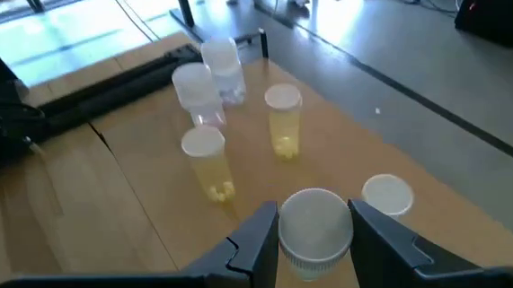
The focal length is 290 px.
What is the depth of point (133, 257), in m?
0.356
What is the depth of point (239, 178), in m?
0.247
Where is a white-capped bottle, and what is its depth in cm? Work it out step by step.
Location: (314, 228)
Edge pixels: (294, 193), (335, 264)
Span in pixels = √((335 - 294)² + (264 - 193)²) = 82 px
True span ≈ 2.7 cm
Depth = focal length · true span / span in pixels = 290 · 2.7 / 82 = 9.5 cm
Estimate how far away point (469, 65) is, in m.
2.100
